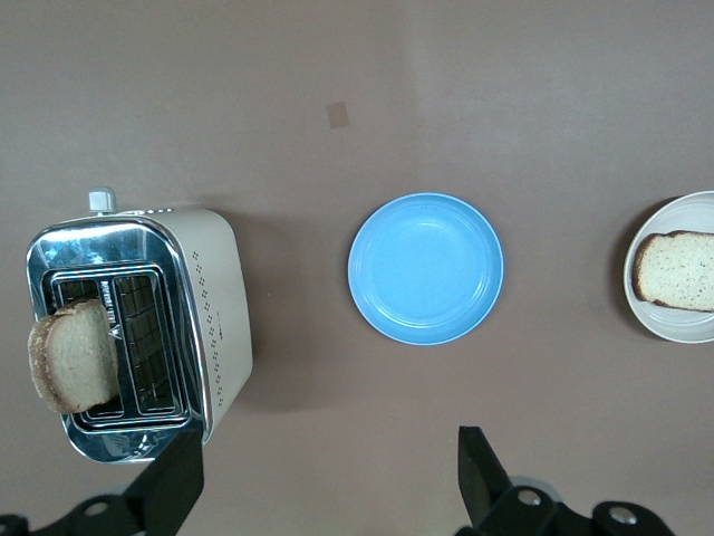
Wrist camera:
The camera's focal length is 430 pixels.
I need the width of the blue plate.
0.199 m
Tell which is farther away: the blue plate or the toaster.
The blue plate
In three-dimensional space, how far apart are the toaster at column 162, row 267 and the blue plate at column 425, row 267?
0.318 m
